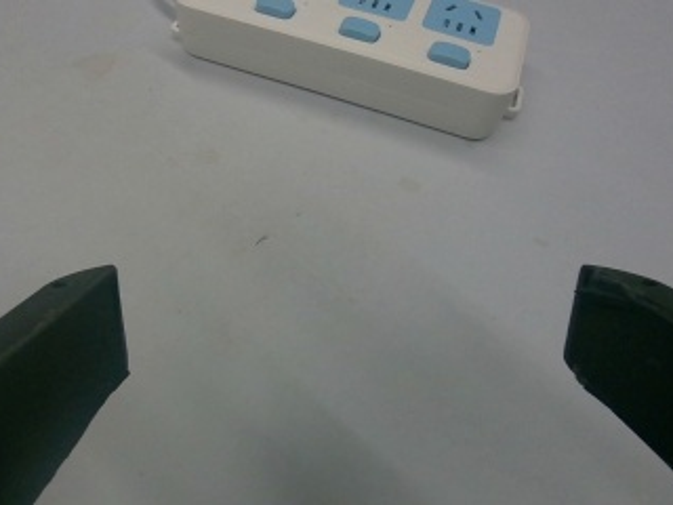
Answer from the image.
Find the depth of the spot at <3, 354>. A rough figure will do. I'd estimate 6 centimeters.
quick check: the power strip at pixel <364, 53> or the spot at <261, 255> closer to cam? The spot at <261, 255> is closer to the camera.
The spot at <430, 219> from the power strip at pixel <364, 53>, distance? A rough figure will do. 8 centimeters
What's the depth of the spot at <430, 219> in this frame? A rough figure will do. Somewhere near 19 centimeters.
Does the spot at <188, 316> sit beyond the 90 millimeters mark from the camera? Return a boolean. true
